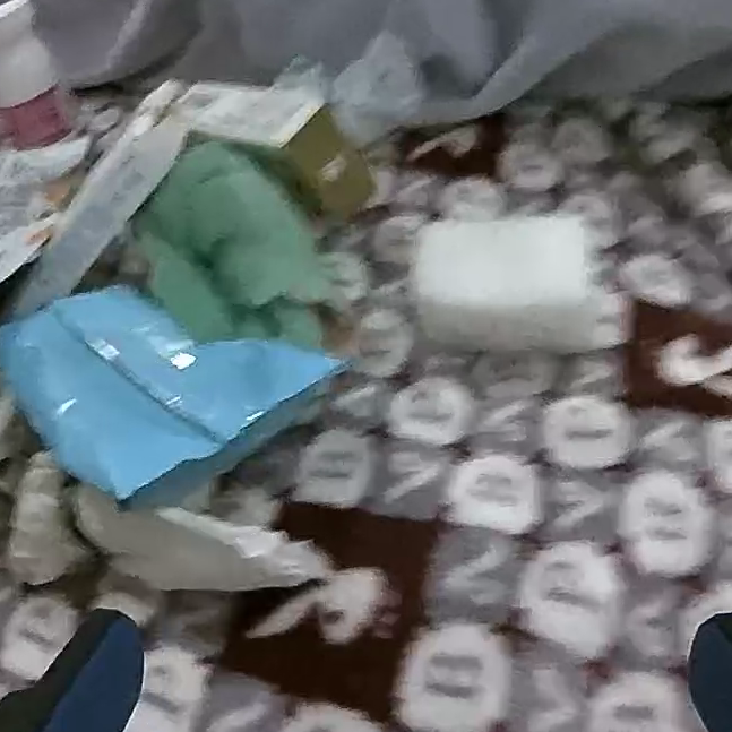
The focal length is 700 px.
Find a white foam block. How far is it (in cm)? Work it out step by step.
Location: (505, 283)
Edges: (409, 287), (603, 282)
Size in the image = sqrt((603 - 409)^2 + (287 - 282)^2) = 194 px
Actual size ≈ 6.0 cm
Distance from the camera = focal length * actual size / size in the image = 700 * 6.0 / 194 = 21.6 cm
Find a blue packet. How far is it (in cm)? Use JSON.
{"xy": [158, 403], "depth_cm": 17.7}
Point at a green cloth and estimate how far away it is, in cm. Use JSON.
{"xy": [229, 248], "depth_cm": 23.2}
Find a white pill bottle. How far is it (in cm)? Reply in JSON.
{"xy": [17, 67], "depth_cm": 34.8}
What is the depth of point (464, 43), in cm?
27.4
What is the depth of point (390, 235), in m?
0.271
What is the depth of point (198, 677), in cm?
16.5
